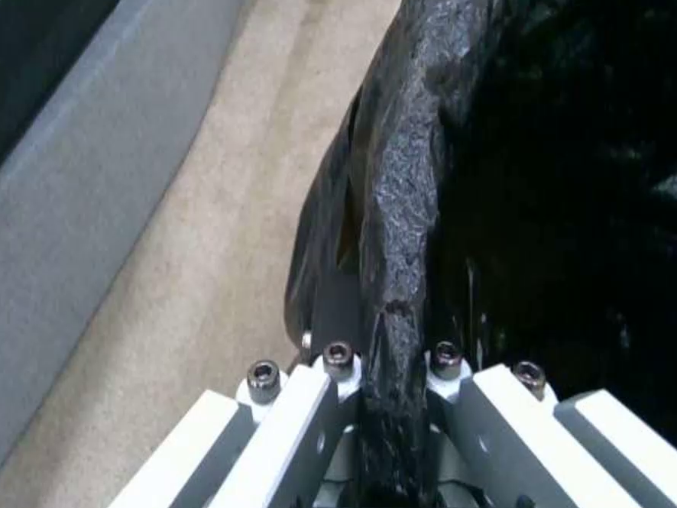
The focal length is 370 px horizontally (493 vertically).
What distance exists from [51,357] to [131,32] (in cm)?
32.5

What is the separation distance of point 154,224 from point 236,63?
306 millimetres

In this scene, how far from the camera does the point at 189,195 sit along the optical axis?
1.909ft

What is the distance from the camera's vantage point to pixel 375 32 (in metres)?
0.731

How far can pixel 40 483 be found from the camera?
40.7 cm

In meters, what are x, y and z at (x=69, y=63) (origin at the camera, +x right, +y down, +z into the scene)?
(-0.311, -0.165, 0.433)

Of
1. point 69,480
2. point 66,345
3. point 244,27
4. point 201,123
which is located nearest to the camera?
point 69,480

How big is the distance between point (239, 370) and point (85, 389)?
0.196m

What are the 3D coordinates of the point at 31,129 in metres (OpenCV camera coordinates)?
(-0.326, -0.099, 0.396)

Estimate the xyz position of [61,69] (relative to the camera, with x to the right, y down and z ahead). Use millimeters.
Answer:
(-313, -156, 423)

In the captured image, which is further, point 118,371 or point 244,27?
point 244,27

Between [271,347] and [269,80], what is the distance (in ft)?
1.347

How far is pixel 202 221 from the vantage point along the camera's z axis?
554mm

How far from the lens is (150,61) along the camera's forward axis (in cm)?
52.8

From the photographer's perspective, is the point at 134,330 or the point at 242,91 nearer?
the point at 134,330

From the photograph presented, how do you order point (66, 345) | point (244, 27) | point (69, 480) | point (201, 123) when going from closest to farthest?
point (69, 480), point (66, 345), point (201, 123), point (244, 27)

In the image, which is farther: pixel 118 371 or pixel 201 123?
pixel 201 123

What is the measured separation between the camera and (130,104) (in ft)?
1.643

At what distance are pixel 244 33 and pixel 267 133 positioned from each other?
0.832ft

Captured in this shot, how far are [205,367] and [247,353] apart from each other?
51 millimetres

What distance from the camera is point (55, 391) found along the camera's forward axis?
0.456 m

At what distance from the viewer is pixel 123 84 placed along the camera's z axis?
19.19 inches

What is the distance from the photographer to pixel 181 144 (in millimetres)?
608
